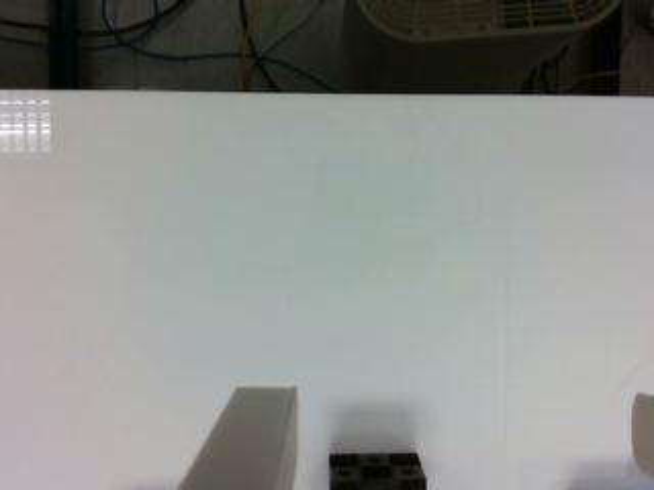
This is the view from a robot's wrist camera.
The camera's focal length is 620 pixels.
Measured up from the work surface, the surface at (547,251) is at 0.0 cm.
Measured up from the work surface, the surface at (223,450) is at 29.2 cm.
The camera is 40.2 cm above the work surface.
